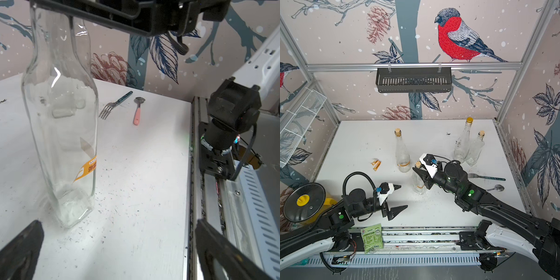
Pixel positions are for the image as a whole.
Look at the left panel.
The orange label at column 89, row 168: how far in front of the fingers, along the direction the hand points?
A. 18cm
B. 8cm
B

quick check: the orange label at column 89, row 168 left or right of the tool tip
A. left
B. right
A

